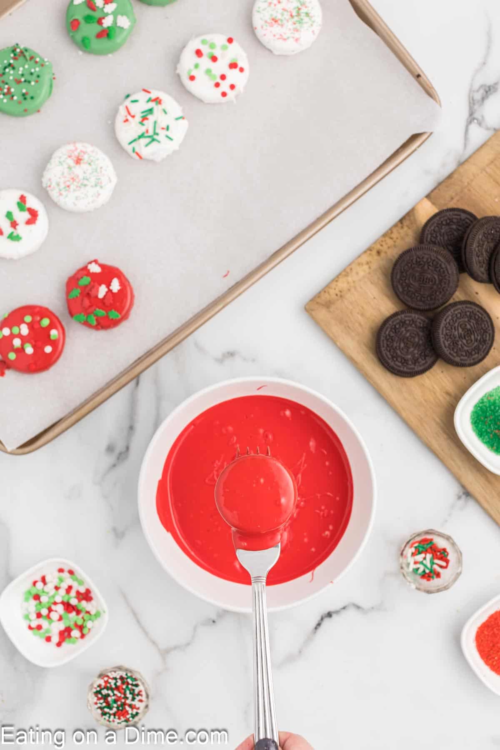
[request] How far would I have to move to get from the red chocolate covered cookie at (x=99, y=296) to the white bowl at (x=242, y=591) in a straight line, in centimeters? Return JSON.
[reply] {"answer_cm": 21.6}
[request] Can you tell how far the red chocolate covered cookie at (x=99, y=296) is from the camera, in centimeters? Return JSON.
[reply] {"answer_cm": 65.3}
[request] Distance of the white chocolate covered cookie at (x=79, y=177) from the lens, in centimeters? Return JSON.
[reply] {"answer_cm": 65.9}
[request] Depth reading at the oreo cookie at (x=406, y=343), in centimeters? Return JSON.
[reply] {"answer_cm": 67.9}
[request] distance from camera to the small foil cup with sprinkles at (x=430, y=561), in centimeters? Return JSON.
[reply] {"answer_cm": 68.9}
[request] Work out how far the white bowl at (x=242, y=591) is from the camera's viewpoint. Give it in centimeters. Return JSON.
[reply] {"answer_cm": 66.3}
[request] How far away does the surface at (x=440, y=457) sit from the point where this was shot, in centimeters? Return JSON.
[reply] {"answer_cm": 69.0}
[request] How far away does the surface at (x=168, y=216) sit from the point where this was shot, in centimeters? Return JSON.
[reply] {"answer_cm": 67.2}
